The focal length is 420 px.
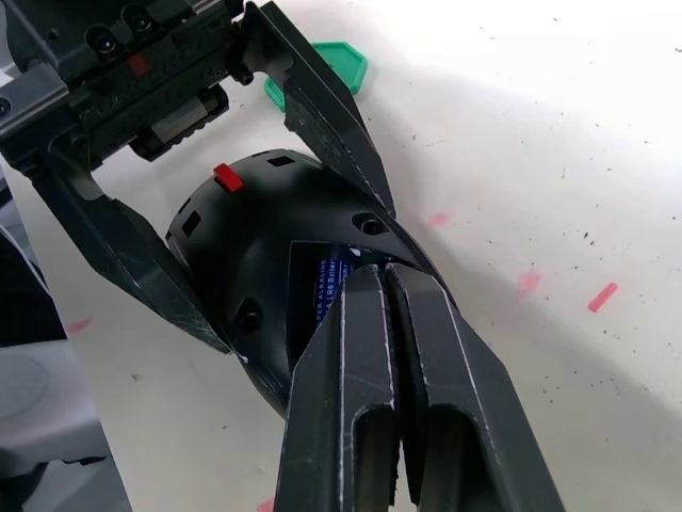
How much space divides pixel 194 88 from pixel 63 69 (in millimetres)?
47

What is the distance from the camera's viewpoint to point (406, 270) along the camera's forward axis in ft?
0.332

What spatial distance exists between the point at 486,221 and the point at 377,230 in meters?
0.038

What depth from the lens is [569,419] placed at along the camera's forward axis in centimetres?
9.6

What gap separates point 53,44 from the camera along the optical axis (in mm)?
100

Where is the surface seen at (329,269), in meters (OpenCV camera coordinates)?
(-0.002, 0.005, 0.106)

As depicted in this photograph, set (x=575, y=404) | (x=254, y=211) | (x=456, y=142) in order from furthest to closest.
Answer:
(x=456, y=142) → (x=254, y=211) → (x=575, y=404)

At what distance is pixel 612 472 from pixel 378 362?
6.8 centimetres

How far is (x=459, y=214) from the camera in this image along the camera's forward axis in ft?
0.427

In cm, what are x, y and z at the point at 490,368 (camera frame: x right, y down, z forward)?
(2.3, 1.8, 6.2)

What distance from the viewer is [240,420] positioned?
0.112 m

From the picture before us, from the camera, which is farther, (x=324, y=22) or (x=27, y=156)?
(x=324, y=22)

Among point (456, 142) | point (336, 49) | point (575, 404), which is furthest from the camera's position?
point (336, 49)

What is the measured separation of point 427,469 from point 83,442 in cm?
33.1

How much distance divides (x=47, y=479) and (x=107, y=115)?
0.305 meters

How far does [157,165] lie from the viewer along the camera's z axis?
0.169 metres

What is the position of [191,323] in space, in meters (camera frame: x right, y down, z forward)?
(-0.038, 0.019, 0.106)

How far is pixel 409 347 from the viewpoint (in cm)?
6.7

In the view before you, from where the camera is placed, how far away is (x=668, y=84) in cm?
13.7

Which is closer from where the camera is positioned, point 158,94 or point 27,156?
point 27,156

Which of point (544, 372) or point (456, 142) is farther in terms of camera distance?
point (456, 142)

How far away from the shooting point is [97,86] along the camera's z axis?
0.111 metres

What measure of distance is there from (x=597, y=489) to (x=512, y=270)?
5.5cm
